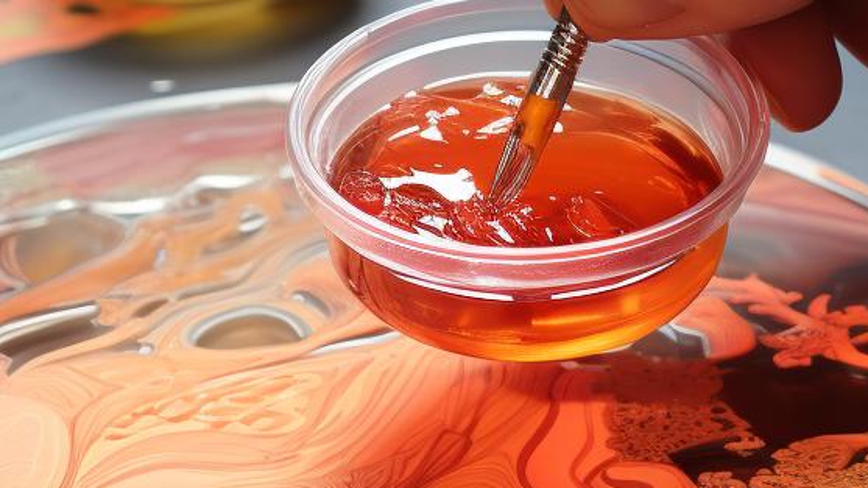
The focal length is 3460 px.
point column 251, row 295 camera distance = 60 centimetres
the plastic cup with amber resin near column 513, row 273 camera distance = 53 centimetres
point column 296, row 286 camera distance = 60 centimetres
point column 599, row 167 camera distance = 56 centimetres
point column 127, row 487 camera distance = 56 centimetres
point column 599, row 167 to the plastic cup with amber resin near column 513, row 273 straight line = 4 centimetres
